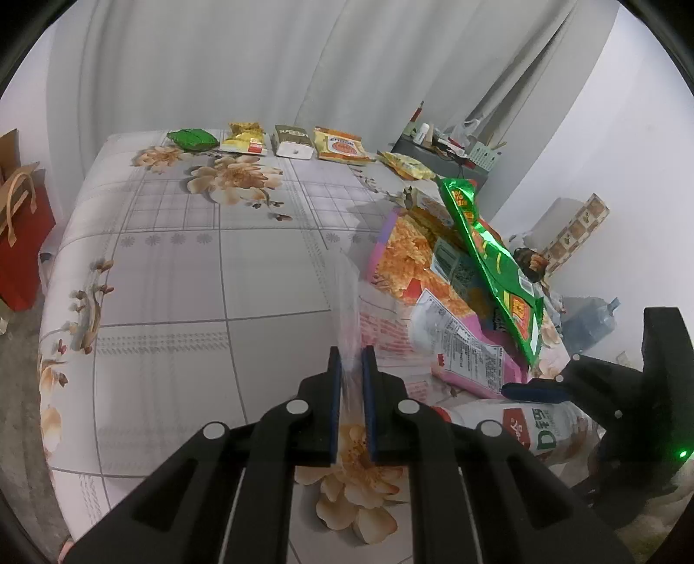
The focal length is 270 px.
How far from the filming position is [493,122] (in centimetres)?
114.9

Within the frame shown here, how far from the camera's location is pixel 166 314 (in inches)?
5.97

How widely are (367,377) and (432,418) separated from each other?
1.21 inches

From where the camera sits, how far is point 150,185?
0.718 ft

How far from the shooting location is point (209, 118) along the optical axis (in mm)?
703

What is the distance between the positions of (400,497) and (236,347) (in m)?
0.145

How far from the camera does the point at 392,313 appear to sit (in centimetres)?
19.6

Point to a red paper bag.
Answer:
[18,243]

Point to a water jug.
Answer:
(594,317)

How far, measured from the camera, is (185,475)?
1.82 inches

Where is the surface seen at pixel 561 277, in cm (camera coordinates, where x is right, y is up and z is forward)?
(143.9, 9.7, 136.8)

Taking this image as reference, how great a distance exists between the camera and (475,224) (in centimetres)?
31.9

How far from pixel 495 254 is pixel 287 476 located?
345mm

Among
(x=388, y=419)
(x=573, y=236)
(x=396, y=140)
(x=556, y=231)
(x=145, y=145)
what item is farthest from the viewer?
(x=556, y=231)

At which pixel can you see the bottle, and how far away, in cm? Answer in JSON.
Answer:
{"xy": [529, 427], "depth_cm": 12.7}

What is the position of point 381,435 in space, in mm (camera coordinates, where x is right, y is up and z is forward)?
(10, -41, 68)

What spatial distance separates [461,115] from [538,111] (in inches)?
18.41

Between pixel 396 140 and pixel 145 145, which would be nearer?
pixel 145 145

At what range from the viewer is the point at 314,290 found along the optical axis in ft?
0.704

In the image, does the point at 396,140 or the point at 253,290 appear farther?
the point at 396,140

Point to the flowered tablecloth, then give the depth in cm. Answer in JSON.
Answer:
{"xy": [174, 282], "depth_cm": 16.8}
